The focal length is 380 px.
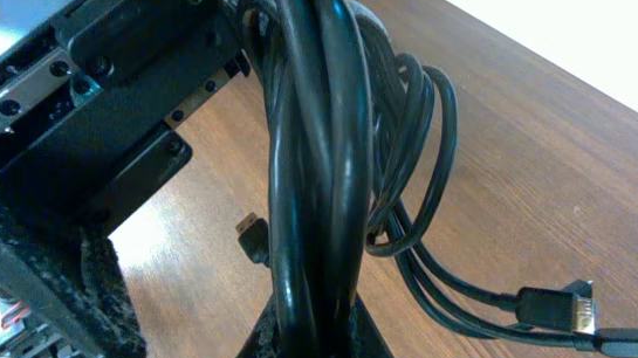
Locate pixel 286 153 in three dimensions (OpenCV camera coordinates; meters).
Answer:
(-0.006, -0.005, 0.069)

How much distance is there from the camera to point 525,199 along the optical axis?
1.562ft

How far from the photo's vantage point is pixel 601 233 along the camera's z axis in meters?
0.443

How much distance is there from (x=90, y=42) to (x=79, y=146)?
4.2cm

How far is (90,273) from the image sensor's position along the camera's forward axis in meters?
0.123

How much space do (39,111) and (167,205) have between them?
0.414 meters

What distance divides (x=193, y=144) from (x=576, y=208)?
0.529 m

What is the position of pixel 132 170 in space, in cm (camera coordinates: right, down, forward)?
(-7.6, -0.4, 15.5)

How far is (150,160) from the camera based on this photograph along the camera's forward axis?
0.158 meters

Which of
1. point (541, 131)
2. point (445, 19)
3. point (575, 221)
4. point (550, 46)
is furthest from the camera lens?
point (445, 19)

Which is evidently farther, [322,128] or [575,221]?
[575,221]

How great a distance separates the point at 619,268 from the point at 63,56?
53.5 cm

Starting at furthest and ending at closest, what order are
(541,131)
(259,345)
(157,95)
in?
(541,131), (157,95), (259,345)

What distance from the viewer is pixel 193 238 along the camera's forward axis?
0.496m

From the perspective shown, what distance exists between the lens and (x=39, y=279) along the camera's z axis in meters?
0.097

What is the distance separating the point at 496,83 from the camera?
580mm

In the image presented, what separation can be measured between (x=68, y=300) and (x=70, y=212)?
61 millimetres

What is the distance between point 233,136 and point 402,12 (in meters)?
0.393

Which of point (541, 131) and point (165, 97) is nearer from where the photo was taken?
point (165, 97)

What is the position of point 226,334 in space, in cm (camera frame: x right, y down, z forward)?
(-10.3, 17.4, 43.0)

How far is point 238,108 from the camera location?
1.995ft

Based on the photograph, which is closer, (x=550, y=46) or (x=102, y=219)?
(x=102, y=219)

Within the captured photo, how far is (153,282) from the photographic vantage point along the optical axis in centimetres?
47.0
